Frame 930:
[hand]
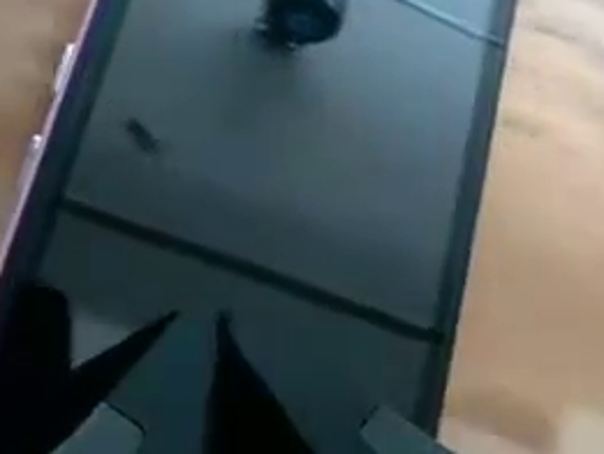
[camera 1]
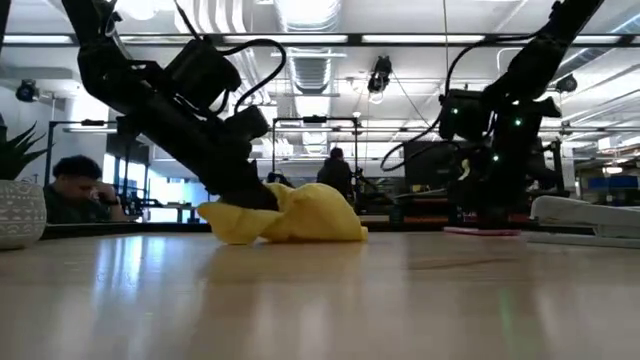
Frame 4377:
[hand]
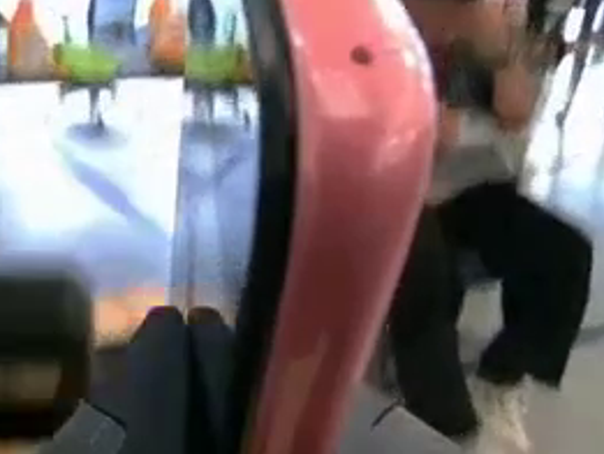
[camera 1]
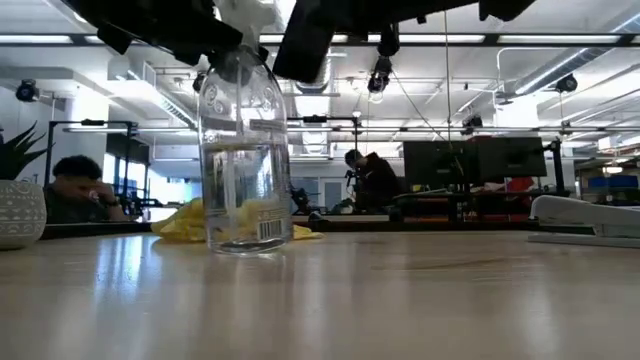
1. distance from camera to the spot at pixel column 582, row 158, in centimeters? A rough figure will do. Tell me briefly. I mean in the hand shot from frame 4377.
Depth: 446 cm.
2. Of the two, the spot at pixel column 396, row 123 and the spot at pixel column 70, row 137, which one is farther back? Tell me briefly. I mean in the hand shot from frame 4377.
The spot at pixel column 70, row 137, it's more distant.
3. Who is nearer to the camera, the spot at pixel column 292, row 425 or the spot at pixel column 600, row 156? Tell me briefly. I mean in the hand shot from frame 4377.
The spot at pixel column 292, row 425, I think.
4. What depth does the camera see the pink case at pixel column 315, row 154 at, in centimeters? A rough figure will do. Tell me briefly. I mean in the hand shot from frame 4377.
Its depth is about 5 cm.
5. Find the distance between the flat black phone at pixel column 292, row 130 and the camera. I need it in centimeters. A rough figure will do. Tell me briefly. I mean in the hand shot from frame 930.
It's 13 cm away.
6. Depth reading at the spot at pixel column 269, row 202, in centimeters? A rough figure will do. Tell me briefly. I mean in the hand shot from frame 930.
Approximately 13 cm.
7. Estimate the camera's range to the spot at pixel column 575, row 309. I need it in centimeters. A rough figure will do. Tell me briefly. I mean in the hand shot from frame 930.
Maybe 15 cm.
